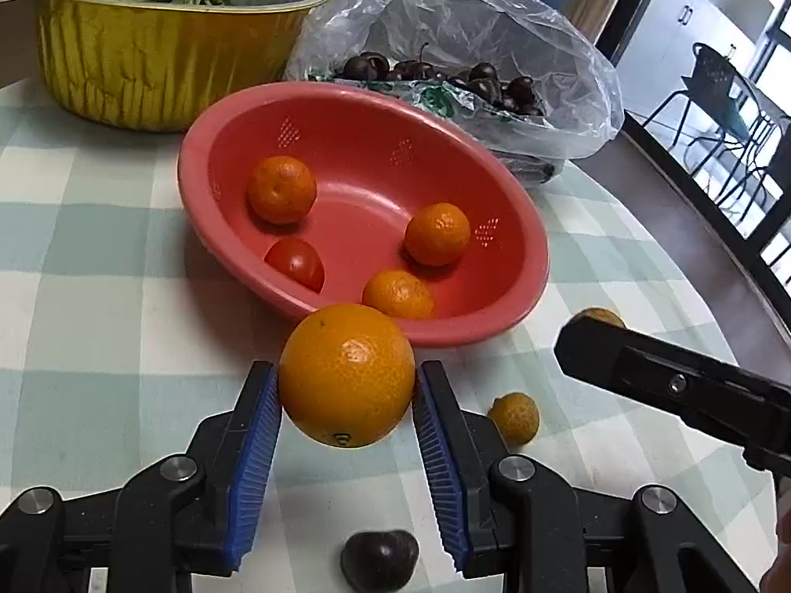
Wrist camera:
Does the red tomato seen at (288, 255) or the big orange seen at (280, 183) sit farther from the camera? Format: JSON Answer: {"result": "big orange"}
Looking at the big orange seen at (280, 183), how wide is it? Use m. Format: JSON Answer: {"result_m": 0.038}
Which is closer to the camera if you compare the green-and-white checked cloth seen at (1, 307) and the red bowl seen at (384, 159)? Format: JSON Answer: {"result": "green-and-white checked cloth"}
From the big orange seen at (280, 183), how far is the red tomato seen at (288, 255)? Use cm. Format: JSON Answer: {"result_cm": 5.2}
